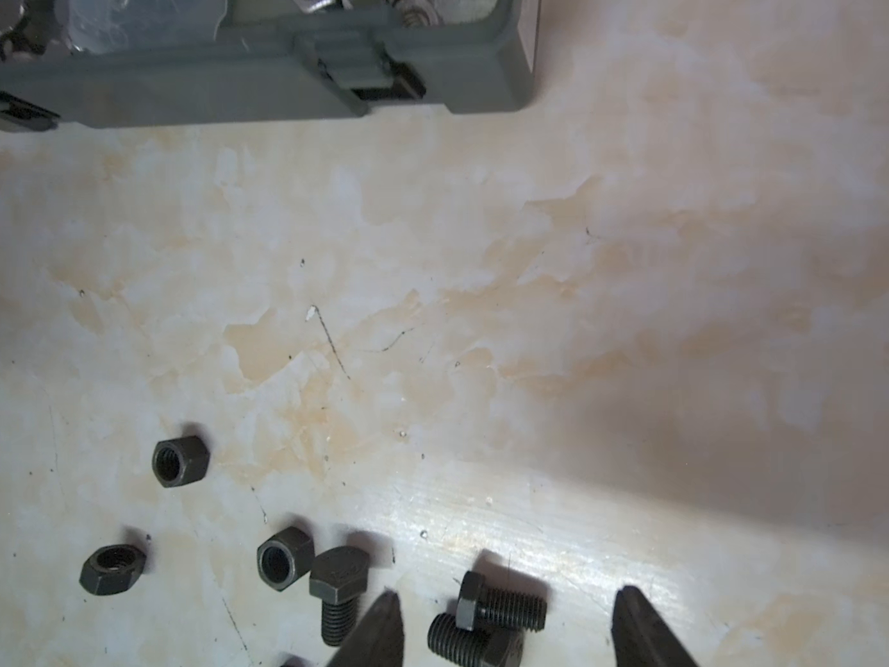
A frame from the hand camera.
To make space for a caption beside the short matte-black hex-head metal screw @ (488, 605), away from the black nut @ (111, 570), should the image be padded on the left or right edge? Right.
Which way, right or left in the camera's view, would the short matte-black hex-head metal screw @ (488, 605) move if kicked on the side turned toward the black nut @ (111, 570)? Right.
